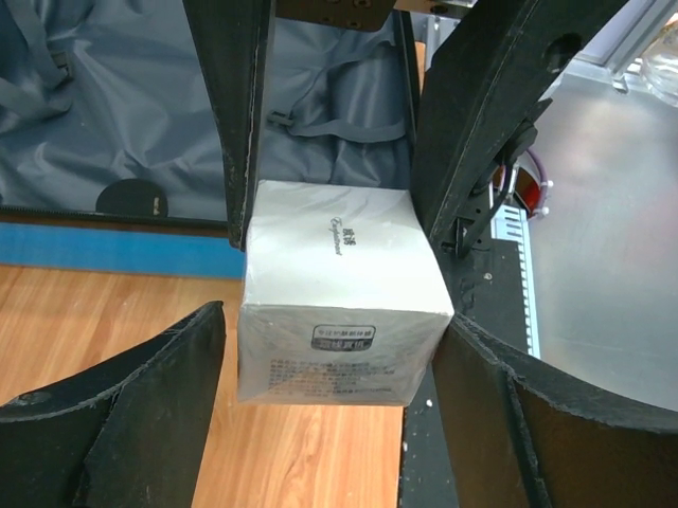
### Camera-to-pixel (395, 384) range?
140 millimeters

### Looking at this photo, would you say pixel (108, 455) is nearer to the camera than pixel (461, 423)? (yes/no)
yes

### Camera-wise, pixel (446, 185) or pixel (469, 344), which is closer?
pixel (469, 344)

### Find the depth of pixel (253, 44).
103 millimeters

### What's the length of the vector from pixel (461, 423) to pixel (469, 344)?
21 millimeters

### Distance between pixel (108, 455) and pixel (23, 266) please
406 millimeters

### Tell me if pixel (23, 266) is nearer to the camera than 600 millimeters. (yes/no)
yes

